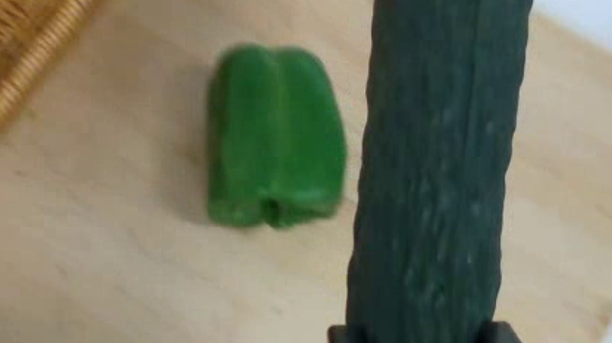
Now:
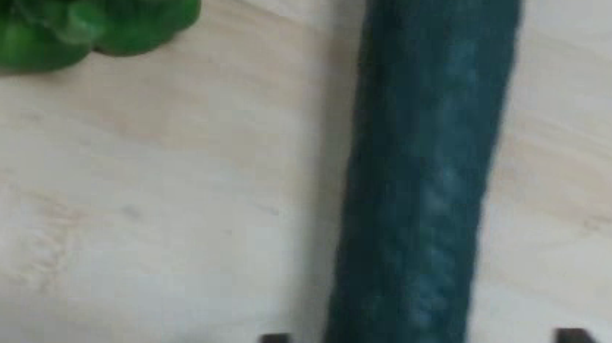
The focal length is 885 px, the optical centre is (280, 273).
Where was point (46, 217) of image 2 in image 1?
[233, 307]
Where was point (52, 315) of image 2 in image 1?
out of view
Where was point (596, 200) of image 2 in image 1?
out of view
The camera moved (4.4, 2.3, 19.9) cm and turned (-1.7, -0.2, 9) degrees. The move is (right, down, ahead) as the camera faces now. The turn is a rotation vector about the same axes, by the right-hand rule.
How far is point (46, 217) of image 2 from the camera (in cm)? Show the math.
Match in image 1: (233, 307)
Lens distortion: small
With the camera's turn undone = (233, 307) rotated by (1.7, 0.2, -9) degrees = (240, 288)
Parallax in x = 240 - 46 = 194 px
Pixels from centre = 240 - 280 = -40 px
Depth = (focal length · move right - pixels from centre · move ahead) / parallax = (885 · 4.4 - (-40) · 19.9) / 194 = (3894 - (-796)) / 194 = 4690 / 194 = 24.2 cm
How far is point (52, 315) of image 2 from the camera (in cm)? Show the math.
Match in image 1: out of view, so can't triangulate
Depth ≈ 23.7 cm
